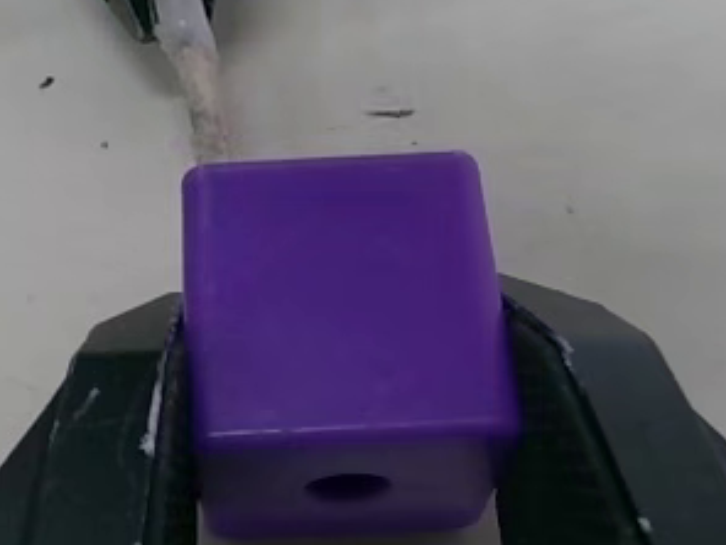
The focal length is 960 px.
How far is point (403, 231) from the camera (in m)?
0.085
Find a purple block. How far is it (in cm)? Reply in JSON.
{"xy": [344, 313], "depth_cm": 8.1}
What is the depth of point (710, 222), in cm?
11.1
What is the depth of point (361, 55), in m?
0.132
